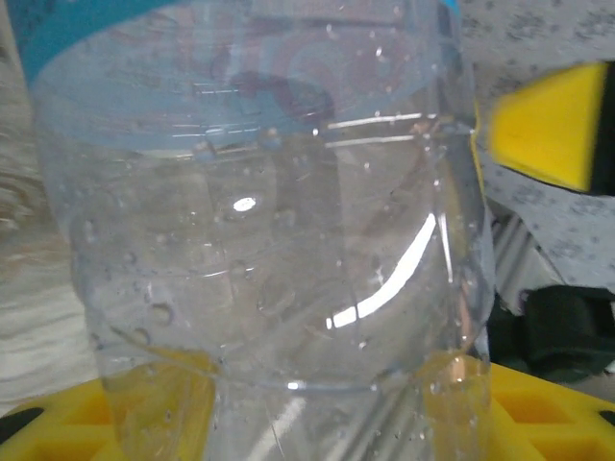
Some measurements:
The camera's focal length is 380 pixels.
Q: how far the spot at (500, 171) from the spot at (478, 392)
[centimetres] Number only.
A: 67.6
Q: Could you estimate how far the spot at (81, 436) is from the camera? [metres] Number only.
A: 0.058
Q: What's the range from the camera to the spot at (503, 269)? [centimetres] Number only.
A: 57.3
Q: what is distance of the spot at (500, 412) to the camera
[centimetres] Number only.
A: 6.4
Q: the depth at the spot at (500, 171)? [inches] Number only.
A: 25.9
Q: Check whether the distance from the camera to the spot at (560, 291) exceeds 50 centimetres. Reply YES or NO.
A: NO
